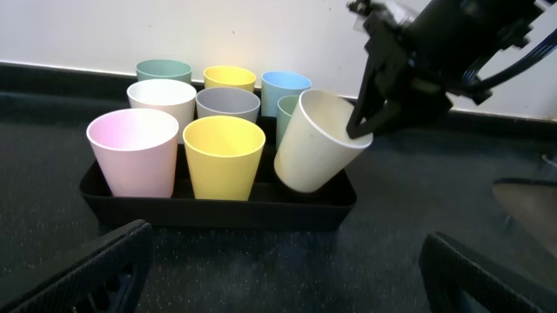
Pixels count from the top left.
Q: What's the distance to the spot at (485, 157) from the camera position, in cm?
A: 53.6cm.
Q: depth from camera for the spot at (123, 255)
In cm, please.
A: 8.6cm.
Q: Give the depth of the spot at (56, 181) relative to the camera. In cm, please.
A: 31.4cm.
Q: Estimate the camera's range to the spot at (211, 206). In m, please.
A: 0.266m.
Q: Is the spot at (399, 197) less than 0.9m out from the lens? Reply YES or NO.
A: YES.
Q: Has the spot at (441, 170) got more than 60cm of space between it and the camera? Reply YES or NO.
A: NO.
